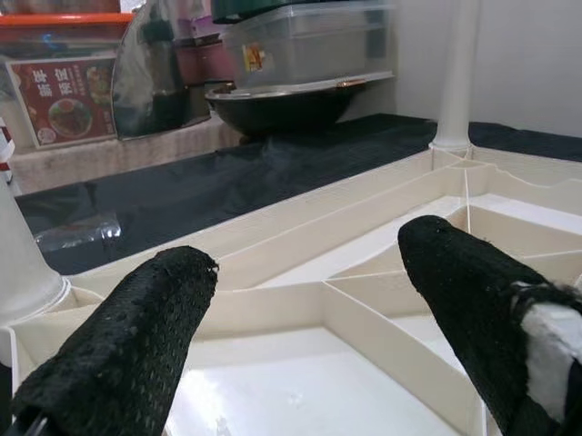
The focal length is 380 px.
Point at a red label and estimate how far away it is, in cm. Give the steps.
Position in the image: (64, 94)
Opposite edges: (61, 60), (66, 144)
Span in the image = √((66 − 61)² + (144 − 60)²) = 84 px
Real span ≈ 19.0 cm
Distance = focal length × real span ÷ span in the image = 380 × 19.0 ÷ 84 = 86.0 cm
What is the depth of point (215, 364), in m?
0.224
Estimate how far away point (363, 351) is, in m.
0.226
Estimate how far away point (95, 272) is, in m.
0.271
